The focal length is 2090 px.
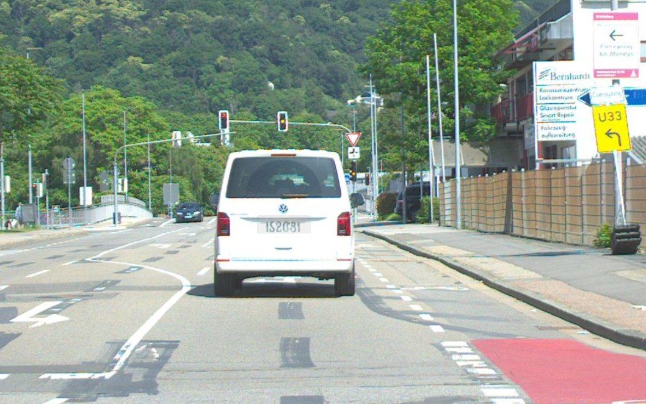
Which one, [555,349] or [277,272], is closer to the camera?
[555,349]

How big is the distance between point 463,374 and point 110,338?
4931 mm

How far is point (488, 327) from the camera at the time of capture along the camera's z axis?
22.0m

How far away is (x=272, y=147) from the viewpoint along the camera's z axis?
1074 inches

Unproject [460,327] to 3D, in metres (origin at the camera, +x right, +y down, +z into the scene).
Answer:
(1.45, 1.32, 22.05)

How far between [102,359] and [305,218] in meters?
8.87

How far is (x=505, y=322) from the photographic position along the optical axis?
23.0 metres

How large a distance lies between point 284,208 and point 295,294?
185cm

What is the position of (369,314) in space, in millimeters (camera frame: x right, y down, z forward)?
(547, 1297, 24352)

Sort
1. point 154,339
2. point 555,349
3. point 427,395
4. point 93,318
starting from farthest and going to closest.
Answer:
point 93,318 → point 154,339 → point 555,349 → point 427,395

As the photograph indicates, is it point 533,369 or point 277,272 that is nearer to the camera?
point 533,369

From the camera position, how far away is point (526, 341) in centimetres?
1993

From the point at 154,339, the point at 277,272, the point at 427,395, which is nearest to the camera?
the point at 427,395

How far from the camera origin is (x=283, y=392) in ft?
50.5

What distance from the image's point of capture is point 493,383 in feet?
51.9

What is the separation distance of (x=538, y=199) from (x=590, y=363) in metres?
35.6

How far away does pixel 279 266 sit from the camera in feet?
88.5

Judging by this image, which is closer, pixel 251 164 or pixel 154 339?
pixel 154 339

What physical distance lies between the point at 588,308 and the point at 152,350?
21.0 ft

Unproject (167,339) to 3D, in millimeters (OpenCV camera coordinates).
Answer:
(-1516, 1332, 20469)

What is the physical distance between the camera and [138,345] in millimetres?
19630

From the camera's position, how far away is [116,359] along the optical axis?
18.3 m

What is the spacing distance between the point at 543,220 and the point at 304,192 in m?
26.2
